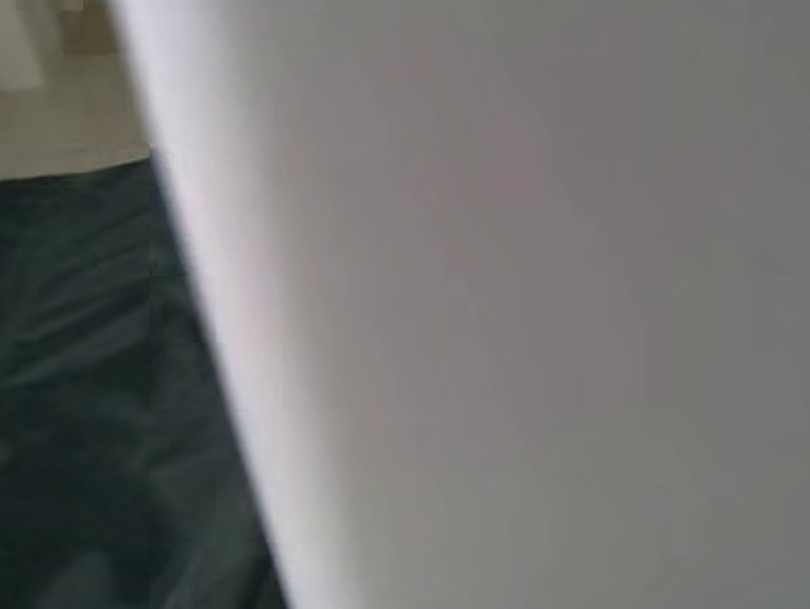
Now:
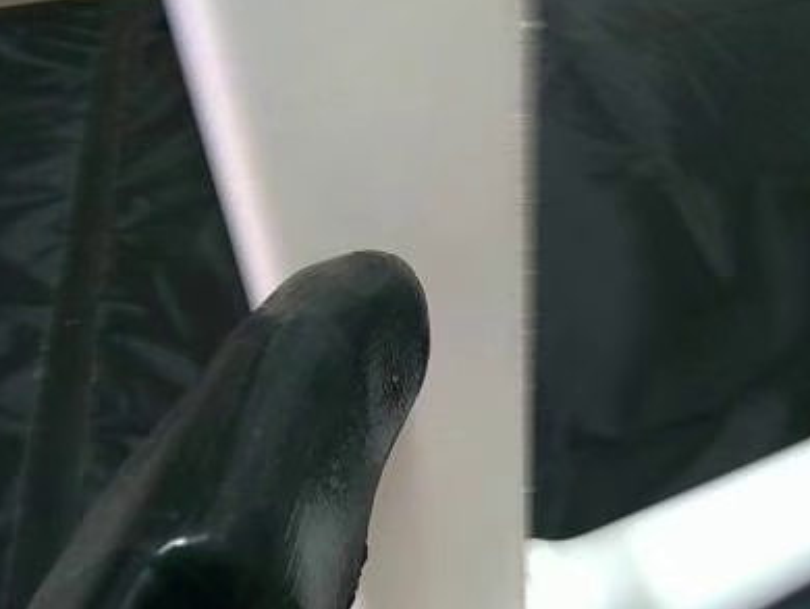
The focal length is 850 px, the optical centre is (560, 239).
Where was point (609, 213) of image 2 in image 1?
hidden
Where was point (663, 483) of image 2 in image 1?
out of view
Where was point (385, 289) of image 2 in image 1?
on the gripper
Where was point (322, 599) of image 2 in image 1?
on the gripper
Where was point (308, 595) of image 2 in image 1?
on the gripper
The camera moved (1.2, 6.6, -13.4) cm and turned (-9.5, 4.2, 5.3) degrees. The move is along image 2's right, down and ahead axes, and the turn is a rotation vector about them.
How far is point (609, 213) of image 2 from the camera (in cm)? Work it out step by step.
Same point in image 1: hidden, so can't triangulate
Estimated depth ~ 38.0 cm
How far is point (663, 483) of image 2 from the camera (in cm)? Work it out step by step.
Same point in image 1: out of view, so can't triangulate
Estimated depth ~ 26.2 cm
